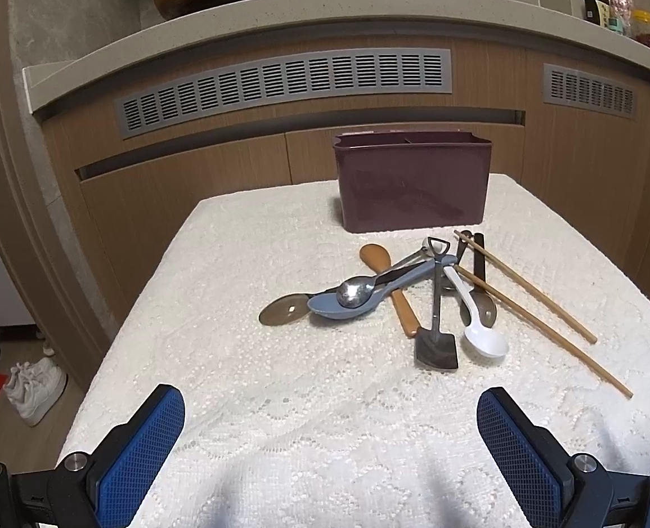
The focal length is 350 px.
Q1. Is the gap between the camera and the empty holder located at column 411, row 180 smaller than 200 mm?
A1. No

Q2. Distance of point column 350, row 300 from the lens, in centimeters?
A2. It's about 28.4 cm away.

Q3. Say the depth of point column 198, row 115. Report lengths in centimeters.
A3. Approximately 52.9 cm.

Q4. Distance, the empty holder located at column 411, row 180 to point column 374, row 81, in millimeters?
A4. Looks like 247 mm.

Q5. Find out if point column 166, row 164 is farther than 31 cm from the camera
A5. Yes

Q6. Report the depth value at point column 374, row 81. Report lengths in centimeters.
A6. Roughly 51.0 cm from the viewpoint.

